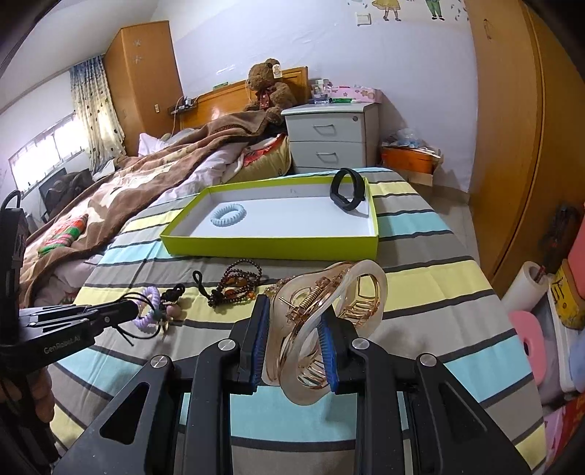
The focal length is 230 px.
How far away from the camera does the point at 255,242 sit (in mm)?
247

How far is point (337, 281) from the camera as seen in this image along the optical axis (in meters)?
0.114

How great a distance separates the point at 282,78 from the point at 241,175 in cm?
72.3

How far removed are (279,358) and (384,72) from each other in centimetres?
146.7

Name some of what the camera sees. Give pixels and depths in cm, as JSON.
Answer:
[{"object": "striped cloth", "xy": [420, 292], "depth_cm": 18.5}]

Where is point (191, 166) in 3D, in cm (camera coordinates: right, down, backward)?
(-42.8, -34.2, -85.9)

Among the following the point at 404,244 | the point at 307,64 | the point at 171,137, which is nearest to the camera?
the point at 404,244

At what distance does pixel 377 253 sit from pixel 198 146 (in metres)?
1.129

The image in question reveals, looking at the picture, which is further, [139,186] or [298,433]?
[139,186]

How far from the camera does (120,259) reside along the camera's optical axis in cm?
30.9

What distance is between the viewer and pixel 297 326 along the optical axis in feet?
0.339

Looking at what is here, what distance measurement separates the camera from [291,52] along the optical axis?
1108 millimetres

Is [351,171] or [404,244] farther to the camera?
[351,171]

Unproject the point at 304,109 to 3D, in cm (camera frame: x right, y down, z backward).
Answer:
(6.2, -63.7, -91.2)

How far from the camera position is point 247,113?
1105mm

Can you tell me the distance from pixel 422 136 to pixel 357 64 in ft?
1.935

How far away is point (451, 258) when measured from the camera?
0.674 feet

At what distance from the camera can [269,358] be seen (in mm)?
102
